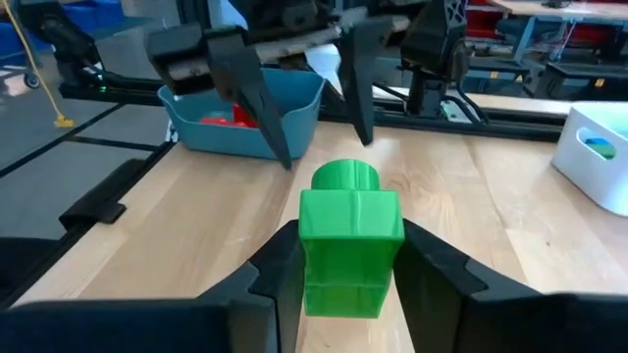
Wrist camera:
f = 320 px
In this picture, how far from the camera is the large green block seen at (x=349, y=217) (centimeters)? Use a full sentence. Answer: The large green block seen at (x=349, y=217) sits 9.1 centimeters from the camera.
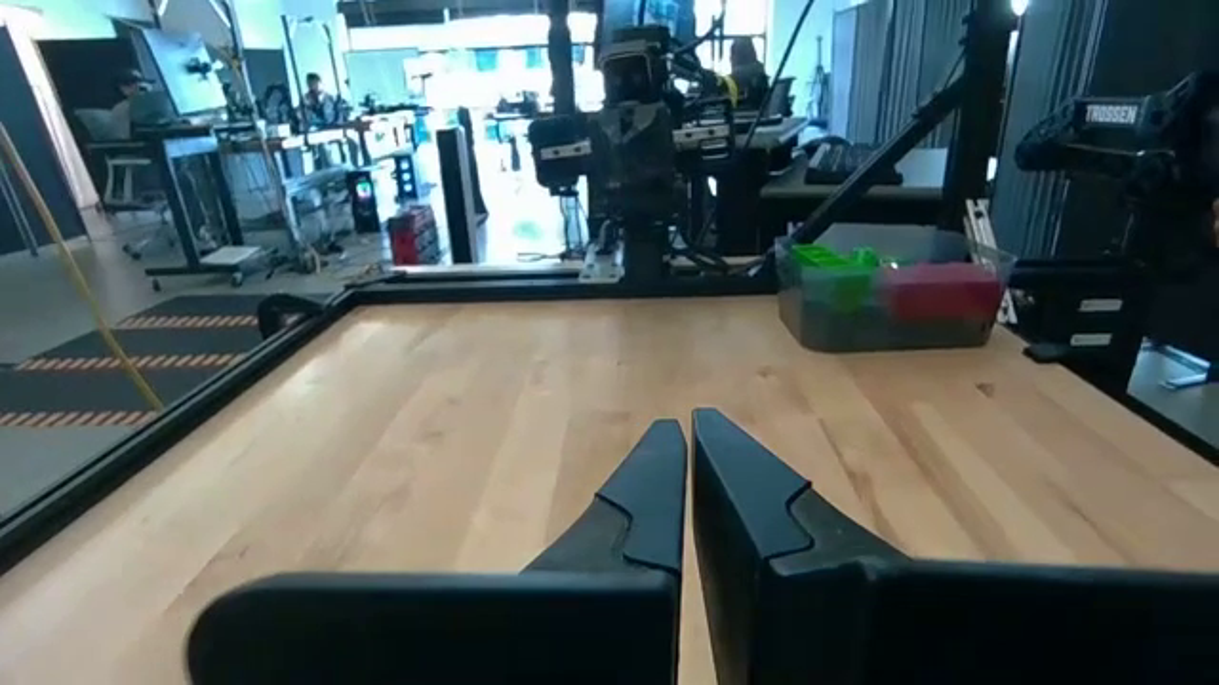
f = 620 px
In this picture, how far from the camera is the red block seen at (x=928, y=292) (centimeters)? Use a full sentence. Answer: The red block seen at (x=928, y=292) sits 55.1 centimeters from the camera.
